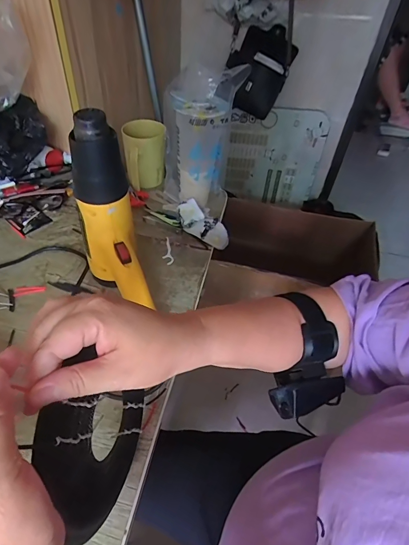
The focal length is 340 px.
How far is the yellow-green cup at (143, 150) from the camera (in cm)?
67.1
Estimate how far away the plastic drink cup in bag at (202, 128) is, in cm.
58.9
